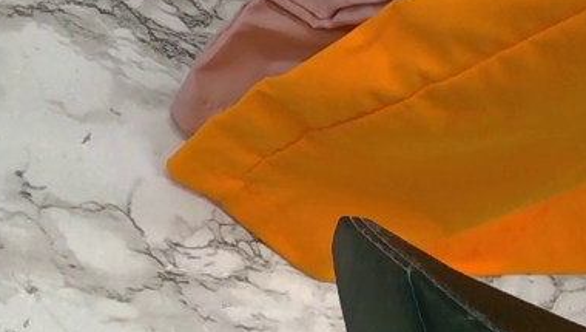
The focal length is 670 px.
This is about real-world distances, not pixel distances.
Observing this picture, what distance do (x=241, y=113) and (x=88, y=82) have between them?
94 millimetres

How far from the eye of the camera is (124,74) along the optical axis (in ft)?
1.069

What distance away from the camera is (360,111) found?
0.243m

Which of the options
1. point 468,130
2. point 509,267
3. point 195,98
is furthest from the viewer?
point 509,267

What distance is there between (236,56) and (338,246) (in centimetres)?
16.9

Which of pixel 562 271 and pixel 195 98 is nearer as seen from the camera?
pixel 195 98

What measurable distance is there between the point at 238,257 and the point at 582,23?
191mm

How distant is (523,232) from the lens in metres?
0.378

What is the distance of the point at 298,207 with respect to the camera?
0.314 m

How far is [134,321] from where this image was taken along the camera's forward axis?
29.7 cm

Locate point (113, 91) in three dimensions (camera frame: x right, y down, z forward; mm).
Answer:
(-89, -37, 321)

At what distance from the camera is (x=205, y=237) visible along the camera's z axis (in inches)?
12.58

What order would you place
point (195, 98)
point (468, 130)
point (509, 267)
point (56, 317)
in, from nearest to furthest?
point (468, 130)
point (56, 317)
point (195, 98)
point (509, 267)

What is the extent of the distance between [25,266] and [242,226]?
0.343ft

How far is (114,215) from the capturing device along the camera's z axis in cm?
30.6

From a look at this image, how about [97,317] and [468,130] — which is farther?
[97,317]

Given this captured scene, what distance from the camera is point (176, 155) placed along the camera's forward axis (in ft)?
1.013

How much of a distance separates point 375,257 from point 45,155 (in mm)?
219

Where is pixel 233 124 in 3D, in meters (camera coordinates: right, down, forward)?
(-0.026, -0.017, 0.279)

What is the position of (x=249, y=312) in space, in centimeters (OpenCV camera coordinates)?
(-2.2, 6.9, 31.8)

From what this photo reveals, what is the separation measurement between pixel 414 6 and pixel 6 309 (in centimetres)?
20.7

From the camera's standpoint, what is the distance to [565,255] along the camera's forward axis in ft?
1.266

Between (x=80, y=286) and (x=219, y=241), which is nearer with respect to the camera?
(x=80, y=286)
